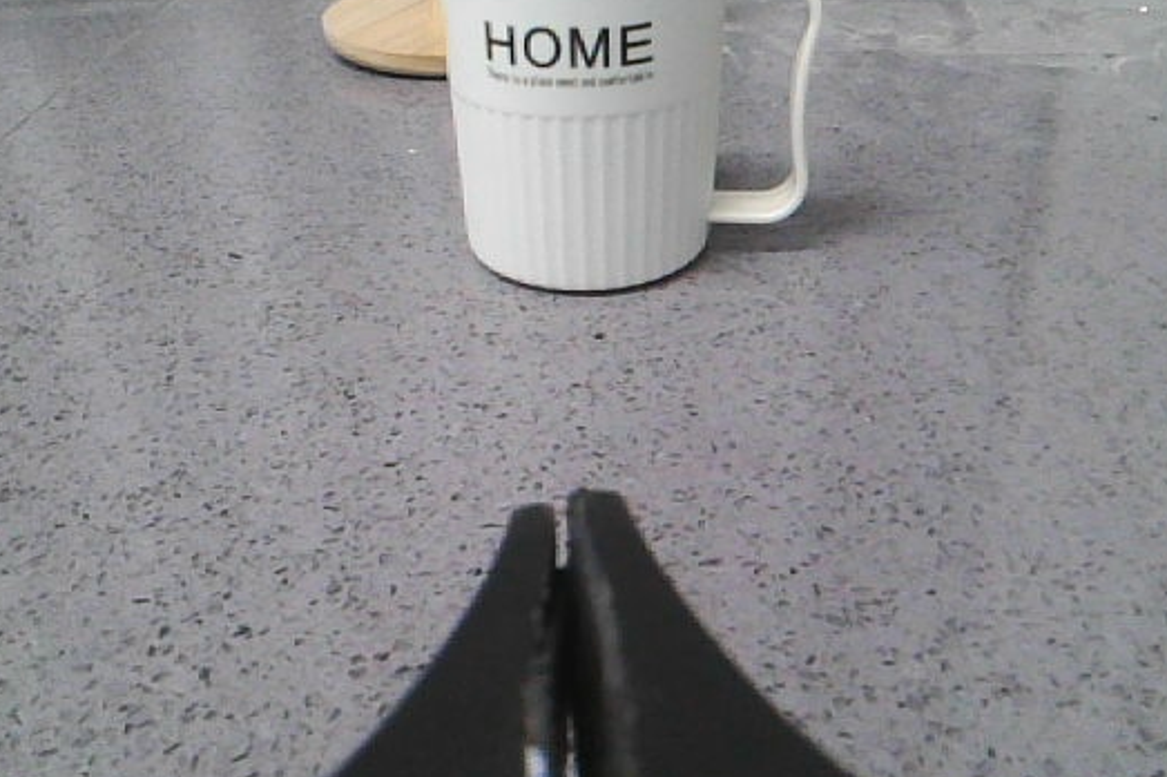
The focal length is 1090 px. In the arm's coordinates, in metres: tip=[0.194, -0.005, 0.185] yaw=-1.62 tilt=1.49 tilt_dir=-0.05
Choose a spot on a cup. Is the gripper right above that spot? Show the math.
Cup: pixel (583, 5)
Spot straight below the gripper: below the picture
Gap right in the picture ≈ 0.010 m
Gap up in the picture ≈ 0.171 m
Picture right, in the arm's axes = (cos(yaw), sin(yaw)) = (cos(-1.62), sin(-1.62)) = (-0.049, -0.999)
Picture up, in the arm's axes = (-sin(yaw), cos(yaw)) = (0.999, -0.049)
Move = gap right × picture right + gap up × picture up = 0.010 × (-0.049, -0.999) + 0.171 × (0.999, -0.049) = (0.170, -0.018) m
Target = tip + move = (0.194, -0.005) + (0.170, -0.018) = (0.364, -0.023) m
Length of the move = √(0.170² + (-0.018)²) = 0.171 m
Lined up (within 0.02 m)? 0.171 ≥ 0.02, so no
